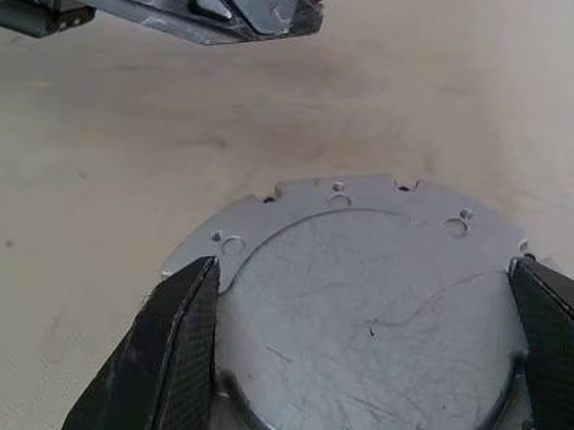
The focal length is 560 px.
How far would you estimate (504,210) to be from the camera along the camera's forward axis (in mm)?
151

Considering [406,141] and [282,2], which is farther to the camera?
[406,141]

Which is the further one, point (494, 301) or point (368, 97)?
point (368, 97)

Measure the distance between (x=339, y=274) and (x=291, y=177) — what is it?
0.065 metres

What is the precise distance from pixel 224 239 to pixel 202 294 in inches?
0.81

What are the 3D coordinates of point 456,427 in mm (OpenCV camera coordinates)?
(26, 32, 86)

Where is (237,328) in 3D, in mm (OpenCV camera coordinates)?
(-9, 20, 99)

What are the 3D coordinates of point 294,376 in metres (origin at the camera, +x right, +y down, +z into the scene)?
(0.001, 0.026, 0.092)

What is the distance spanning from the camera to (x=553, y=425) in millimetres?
84

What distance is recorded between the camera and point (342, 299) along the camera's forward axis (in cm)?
10.0

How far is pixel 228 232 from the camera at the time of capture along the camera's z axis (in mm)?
114

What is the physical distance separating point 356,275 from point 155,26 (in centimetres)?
8.6

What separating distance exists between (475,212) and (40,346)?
10.3cm

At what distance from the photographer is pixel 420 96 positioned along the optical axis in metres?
0.183

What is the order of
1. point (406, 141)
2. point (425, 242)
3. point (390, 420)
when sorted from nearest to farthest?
point (390, 420) → point (425, 242) → point (406, 141)

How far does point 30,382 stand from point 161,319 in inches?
2.43

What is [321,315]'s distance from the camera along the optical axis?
0.099m

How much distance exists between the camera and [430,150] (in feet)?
0.554

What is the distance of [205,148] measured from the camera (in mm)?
171

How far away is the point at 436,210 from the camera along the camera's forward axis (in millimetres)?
115

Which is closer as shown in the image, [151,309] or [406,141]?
[151,309]

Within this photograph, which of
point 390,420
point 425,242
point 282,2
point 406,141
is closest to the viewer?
point 390,420
